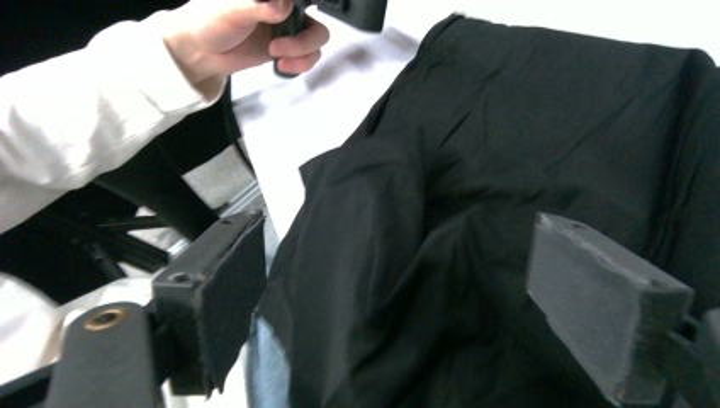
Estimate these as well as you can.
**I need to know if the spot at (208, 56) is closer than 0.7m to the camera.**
yes

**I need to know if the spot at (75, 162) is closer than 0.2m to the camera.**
no

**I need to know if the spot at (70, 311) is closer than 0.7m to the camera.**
yes

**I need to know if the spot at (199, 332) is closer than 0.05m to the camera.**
no

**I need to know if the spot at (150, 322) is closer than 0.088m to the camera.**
yes

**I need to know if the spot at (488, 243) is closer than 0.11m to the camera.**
no

